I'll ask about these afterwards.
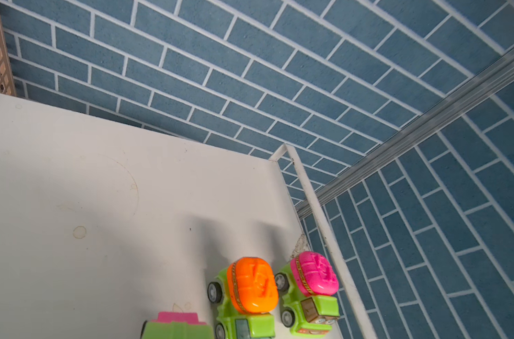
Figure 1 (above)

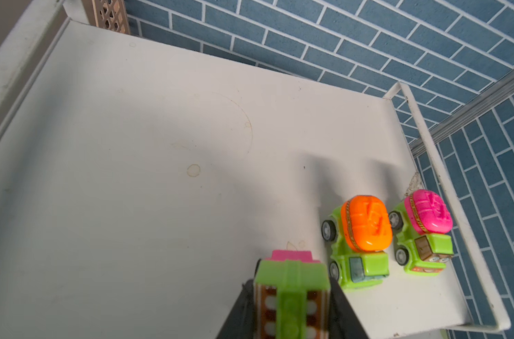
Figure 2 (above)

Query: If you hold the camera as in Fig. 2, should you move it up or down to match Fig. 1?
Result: up
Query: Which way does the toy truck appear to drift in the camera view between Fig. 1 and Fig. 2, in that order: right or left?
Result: right
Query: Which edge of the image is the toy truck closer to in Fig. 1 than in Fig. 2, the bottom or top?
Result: bottom
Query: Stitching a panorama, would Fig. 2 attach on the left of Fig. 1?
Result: yes
